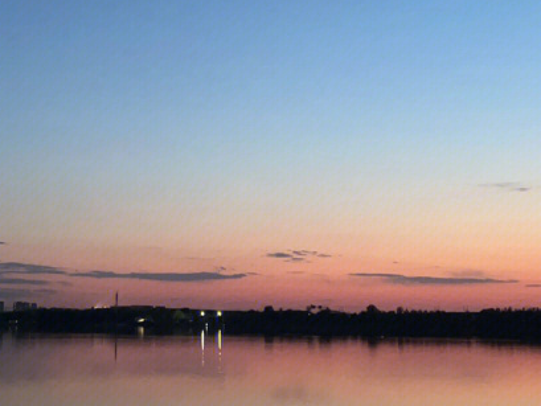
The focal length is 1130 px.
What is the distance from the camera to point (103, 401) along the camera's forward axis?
66389 mm

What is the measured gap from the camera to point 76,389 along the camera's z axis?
75.1 m

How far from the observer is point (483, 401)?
6961 cm

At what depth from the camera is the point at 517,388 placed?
8090cm

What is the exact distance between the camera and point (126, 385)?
79740mm

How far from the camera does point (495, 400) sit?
70.9m

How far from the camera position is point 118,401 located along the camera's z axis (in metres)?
66.6

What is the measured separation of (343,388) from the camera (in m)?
79.4
